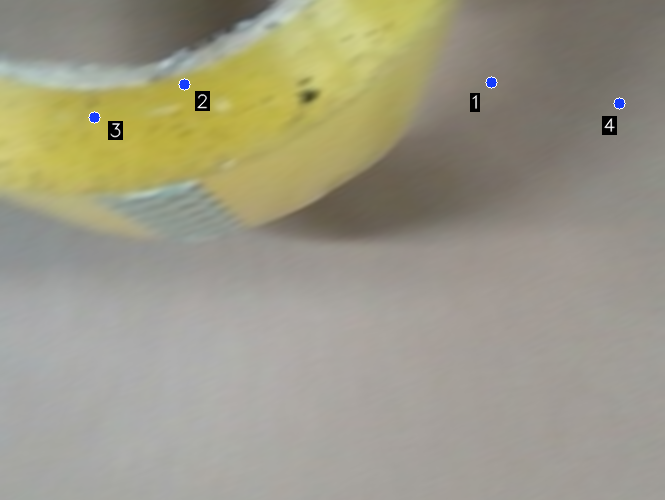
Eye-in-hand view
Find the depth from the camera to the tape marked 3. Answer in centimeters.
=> About 11.9 cm from the camera.
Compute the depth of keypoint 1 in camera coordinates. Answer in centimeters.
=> Approximately 20.6 cm.
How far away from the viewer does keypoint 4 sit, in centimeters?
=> Approximately 19.9 cm.
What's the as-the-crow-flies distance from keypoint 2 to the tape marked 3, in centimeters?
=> Straight line: 1.3 cm.
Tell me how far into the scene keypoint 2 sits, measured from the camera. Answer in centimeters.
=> Depth: 11.8 cm.
